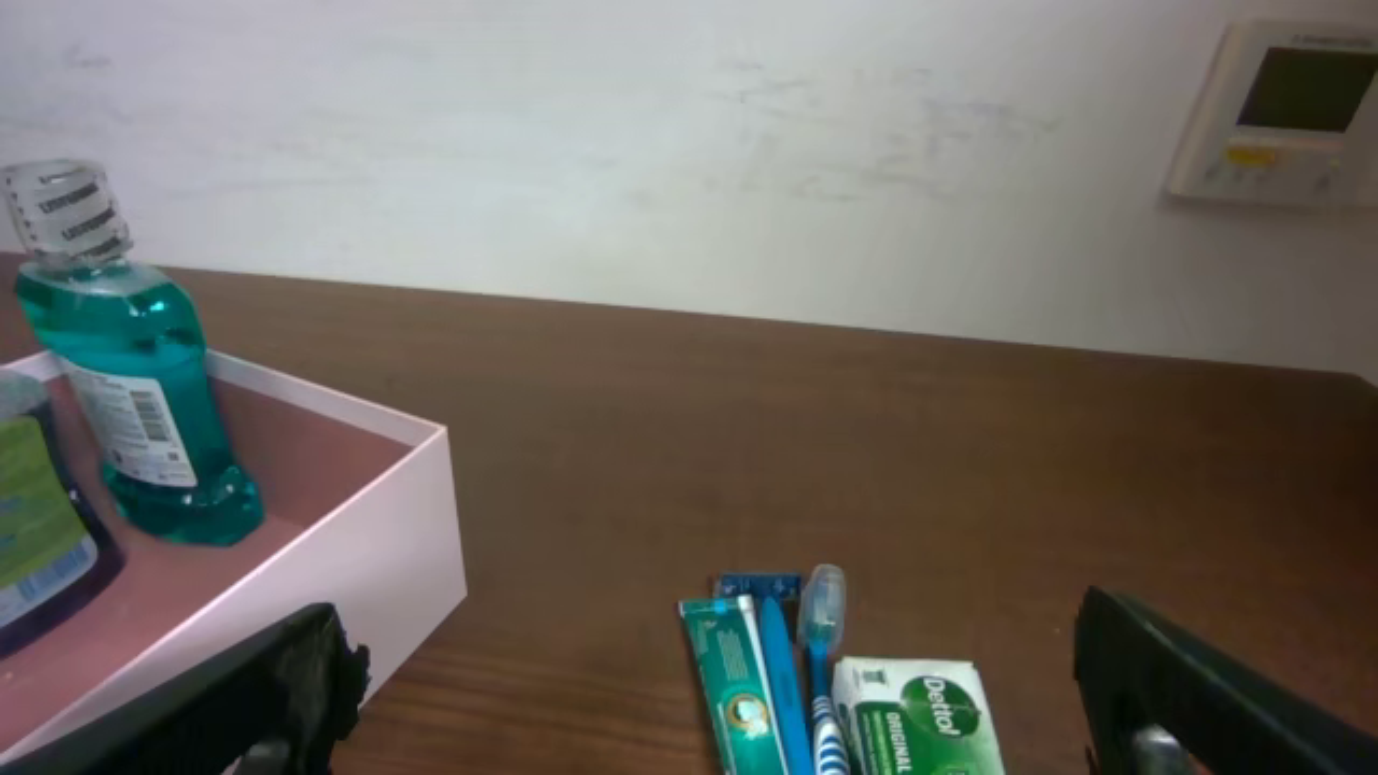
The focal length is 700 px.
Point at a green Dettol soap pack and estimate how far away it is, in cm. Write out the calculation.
Pixel: (911, 700)
Edge pixels: (838, 715), (989, 715)
Apparent span = 989 - 838 = 151 px
Real span ≈ 5.3 cm
Distance = focal length × real span / apparent span = 700 × 5.3 / 151 = 24.6 cm
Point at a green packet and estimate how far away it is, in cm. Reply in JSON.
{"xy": [720, 621], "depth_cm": 30.6}
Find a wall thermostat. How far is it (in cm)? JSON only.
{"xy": [1280, 141], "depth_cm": 53.3}
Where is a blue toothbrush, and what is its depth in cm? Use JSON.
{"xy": [825, 593], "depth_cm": 30.6}
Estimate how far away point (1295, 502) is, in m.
0.44
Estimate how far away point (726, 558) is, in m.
0.36
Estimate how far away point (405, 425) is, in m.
0.29
